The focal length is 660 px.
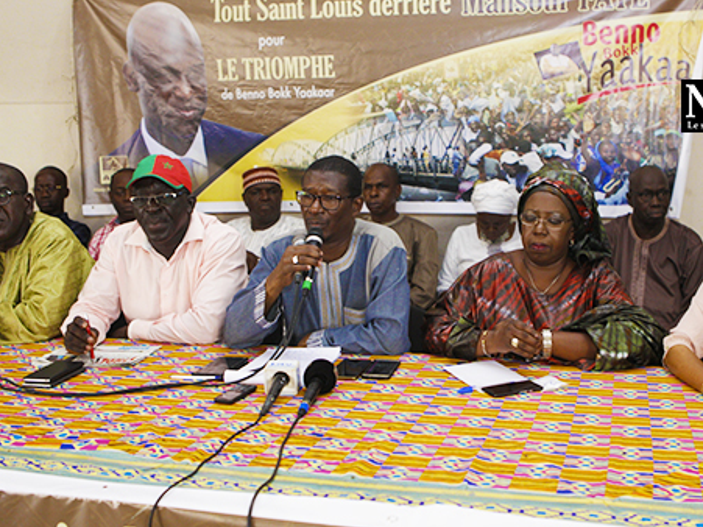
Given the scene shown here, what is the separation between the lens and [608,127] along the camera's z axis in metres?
4.15

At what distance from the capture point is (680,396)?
1862 mm

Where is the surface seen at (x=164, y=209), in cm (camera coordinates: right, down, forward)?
(-76, -22, 280)

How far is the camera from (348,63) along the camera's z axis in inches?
181

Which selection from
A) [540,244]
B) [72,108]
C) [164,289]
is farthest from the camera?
[72,108]

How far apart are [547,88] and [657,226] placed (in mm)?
1162

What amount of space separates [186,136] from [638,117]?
3.16 metres

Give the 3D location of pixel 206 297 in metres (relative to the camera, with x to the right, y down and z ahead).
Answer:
(-0.58, 0.13, 2.74)

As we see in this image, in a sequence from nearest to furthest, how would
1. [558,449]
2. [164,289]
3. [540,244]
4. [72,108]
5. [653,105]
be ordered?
[558,449]
[540,244]
[164,289]
[653,105]
[72,108]

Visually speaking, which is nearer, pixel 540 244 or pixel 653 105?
pixel 540 244

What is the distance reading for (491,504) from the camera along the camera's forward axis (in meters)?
1.26

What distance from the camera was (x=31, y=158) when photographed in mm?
5657

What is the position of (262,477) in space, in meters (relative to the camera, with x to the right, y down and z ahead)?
(-0.18, 0.45, 1.43)

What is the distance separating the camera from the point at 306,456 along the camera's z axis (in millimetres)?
1533

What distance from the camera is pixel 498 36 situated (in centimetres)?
430

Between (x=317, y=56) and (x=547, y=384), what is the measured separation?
3.31 meters

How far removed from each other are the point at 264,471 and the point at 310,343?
1071 millimetres

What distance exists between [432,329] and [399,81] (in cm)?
253

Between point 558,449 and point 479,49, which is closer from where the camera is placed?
point 558,449

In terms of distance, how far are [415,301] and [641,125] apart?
1.85m

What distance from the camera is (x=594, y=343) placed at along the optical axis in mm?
2211

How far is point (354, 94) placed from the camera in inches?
183
